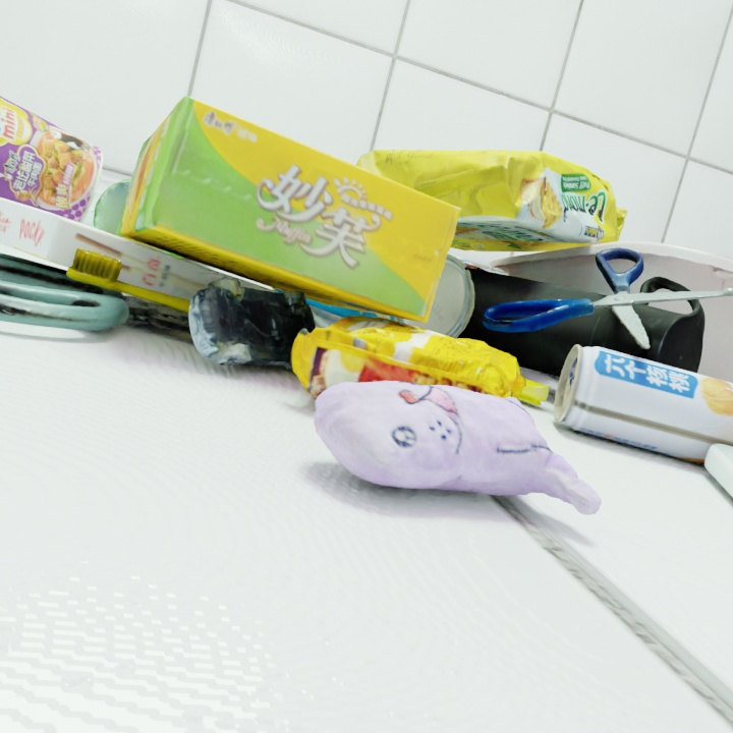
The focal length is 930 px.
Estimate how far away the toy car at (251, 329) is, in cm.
49.4
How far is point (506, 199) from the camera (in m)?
0.728
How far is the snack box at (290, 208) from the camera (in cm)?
56.4
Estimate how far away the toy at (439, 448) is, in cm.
36.2
